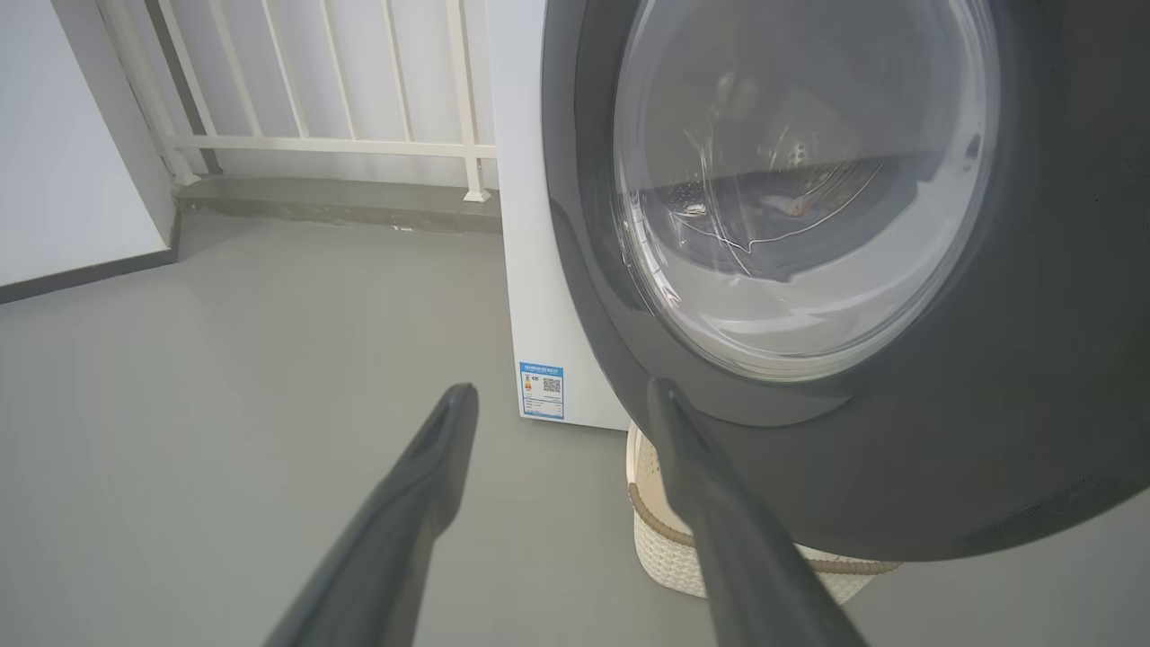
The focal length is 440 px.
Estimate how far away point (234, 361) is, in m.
0.838
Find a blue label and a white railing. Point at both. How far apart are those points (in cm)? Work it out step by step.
Blue label: at (542, 391), depth ≈ 65.7 cm
White railing: at (340, 144), depth ≈ 127.4 cm
Difference in the image plane ≈ 89.5 cm
Depth difference = 127.4 - 65.7 = 61.7 cm
Total distance = √(difference in the image plane² + depth difference²) = √(89.5² + 61.7²) = 108.7 cm
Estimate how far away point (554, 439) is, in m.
0.678
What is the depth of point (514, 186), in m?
0.491
